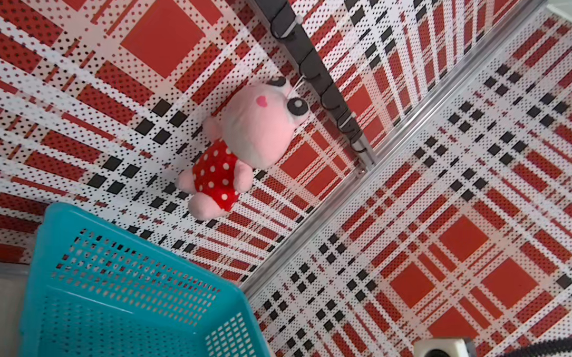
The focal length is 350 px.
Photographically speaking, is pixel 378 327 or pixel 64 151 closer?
pixel 64 151

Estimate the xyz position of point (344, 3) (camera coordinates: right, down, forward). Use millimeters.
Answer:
(82, -224, 524)

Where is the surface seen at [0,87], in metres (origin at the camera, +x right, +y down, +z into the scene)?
(-0.281, -0.082, 0.358)

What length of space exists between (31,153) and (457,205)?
2.478 feet

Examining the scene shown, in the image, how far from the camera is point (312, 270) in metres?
0.87

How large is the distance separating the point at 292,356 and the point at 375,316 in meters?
0.23

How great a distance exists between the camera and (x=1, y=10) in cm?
32.1

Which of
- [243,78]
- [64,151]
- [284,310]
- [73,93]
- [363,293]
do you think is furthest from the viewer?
[284,310]

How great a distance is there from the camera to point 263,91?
18.14 inches

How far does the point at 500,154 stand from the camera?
75.8 cm

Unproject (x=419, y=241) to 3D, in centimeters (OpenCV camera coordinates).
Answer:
(29.5, 13.4, 77.8)

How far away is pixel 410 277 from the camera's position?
0.76 meters

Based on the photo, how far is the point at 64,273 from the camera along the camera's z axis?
46.8 cm

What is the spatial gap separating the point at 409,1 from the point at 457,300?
531mm

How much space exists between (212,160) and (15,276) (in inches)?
11.48

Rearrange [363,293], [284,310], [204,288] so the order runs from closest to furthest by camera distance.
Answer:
[204,288] → [363,293] → [284,310]

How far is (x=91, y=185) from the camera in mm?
492

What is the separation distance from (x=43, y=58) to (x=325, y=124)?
448 mm

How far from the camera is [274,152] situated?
18.21 inches

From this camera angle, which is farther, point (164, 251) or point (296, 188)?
point (296, 188)

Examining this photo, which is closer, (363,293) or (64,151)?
(64,151)

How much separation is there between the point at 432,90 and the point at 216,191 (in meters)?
0.59

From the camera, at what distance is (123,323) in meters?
0.51
